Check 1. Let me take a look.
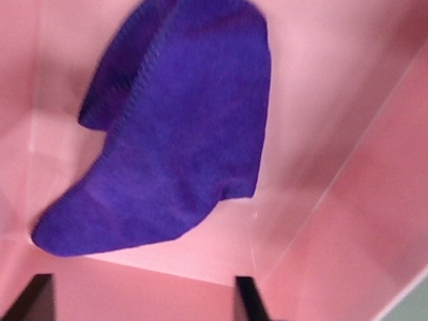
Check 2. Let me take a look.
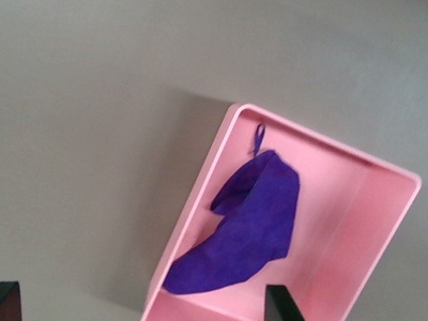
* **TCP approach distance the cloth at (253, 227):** 15.2 in
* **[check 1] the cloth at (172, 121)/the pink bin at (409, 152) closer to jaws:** the cloth
